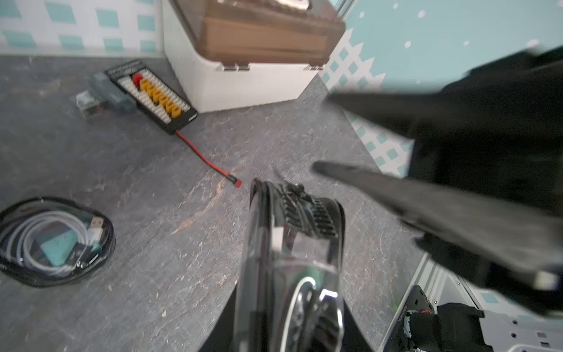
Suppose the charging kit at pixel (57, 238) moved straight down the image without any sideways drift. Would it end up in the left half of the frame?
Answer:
Yes
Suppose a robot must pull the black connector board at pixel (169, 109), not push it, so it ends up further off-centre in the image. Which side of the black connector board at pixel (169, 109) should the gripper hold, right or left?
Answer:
Left
